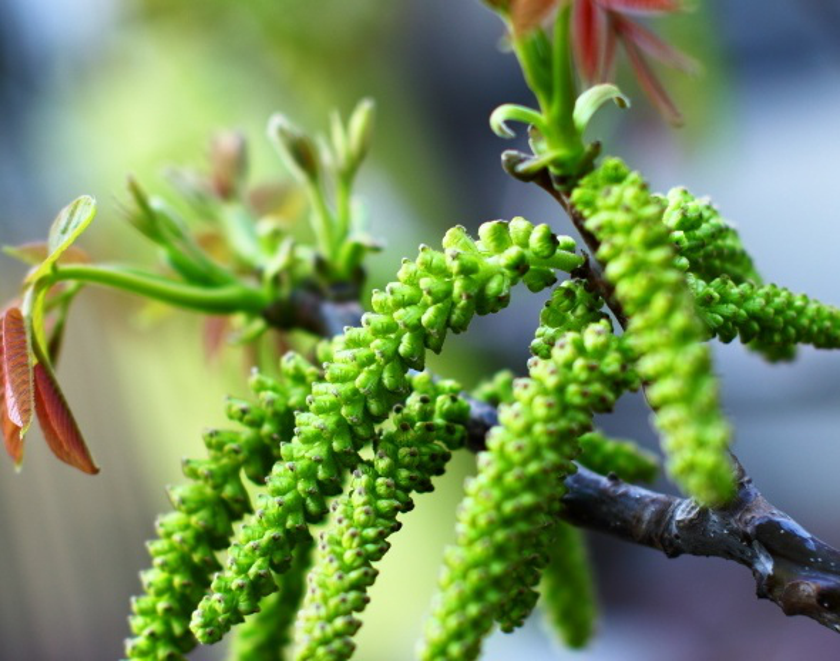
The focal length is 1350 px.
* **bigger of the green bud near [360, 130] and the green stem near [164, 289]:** green stem
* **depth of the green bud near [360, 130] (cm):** 29.5
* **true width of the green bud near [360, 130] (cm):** 0.5
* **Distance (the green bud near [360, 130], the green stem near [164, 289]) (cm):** 5.9
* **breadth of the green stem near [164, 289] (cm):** 0.5
